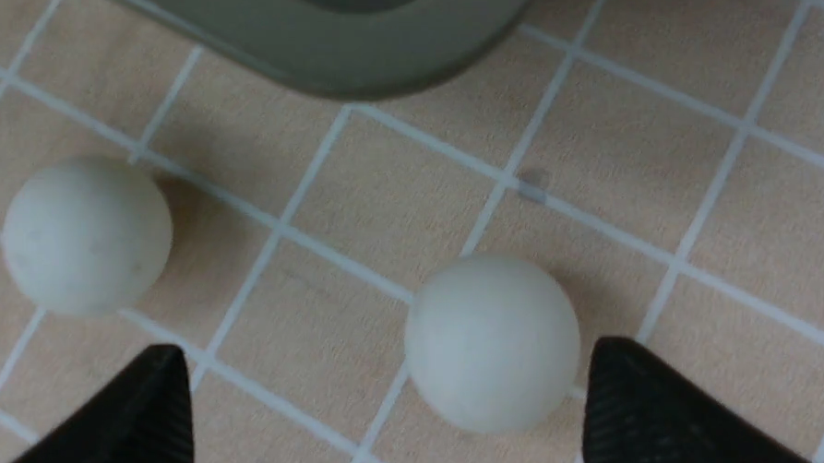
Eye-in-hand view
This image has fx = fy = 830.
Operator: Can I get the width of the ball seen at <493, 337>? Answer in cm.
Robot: 3.8
